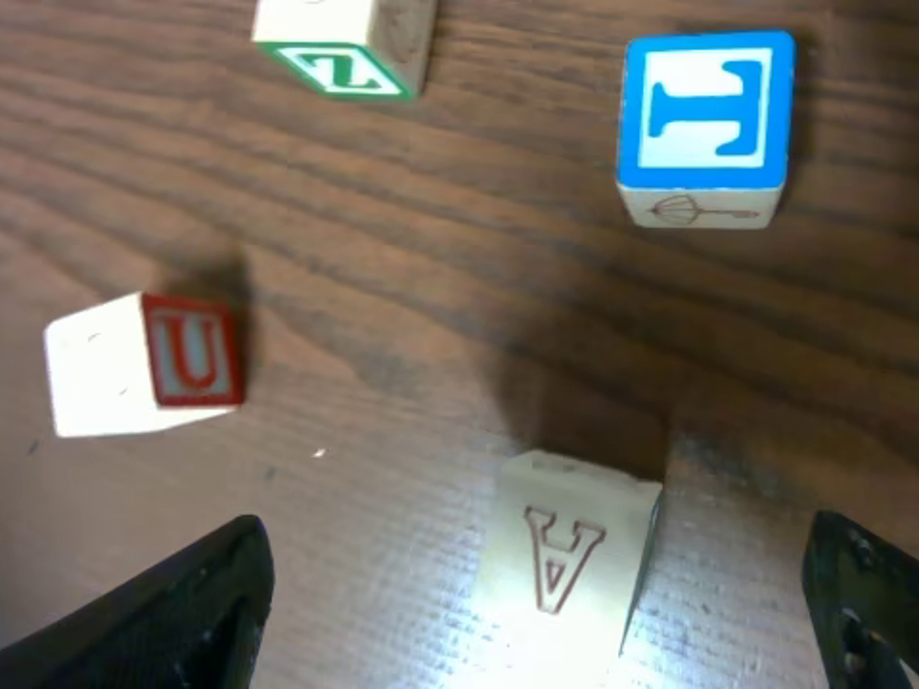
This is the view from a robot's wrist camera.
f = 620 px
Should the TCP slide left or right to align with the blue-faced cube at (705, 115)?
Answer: right
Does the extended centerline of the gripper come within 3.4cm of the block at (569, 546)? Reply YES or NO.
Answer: YES
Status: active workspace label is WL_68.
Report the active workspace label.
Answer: The active workspace label is WL_68.
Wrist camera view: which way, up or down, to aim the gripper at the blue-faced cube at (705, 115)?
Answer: up
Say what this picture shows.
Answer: Several lettered toy blocks are spread out on a brown wood-grain surface, with dark gripper fingers at the lower edges.
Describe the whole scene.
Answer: Four lettered cubes sit apart from each other on a brown surface with a wood grain. One has a blue-bordered face, one a red face, one a green-bordered face, and one shows a brown letter A on a pale face. Two black gripper fingers reach in from the bottom corners.
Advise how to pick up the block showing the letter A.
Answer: Grip it gently by two opposite sides.
